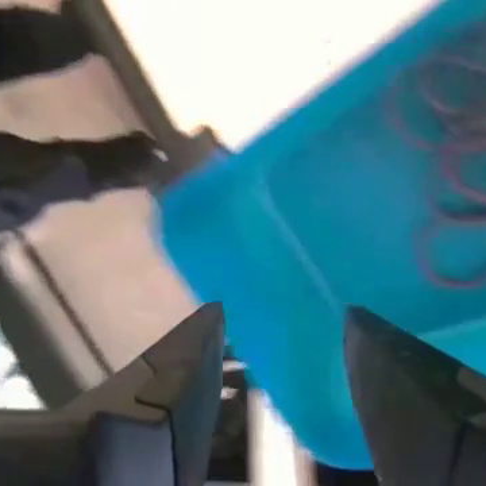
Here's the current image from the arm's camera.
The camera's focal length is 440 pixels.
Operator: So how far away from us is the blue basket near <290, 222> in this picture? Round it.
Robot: It's roughly 21 cm from the lens.
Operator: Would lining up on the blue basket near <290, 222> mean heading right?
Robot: Yes.
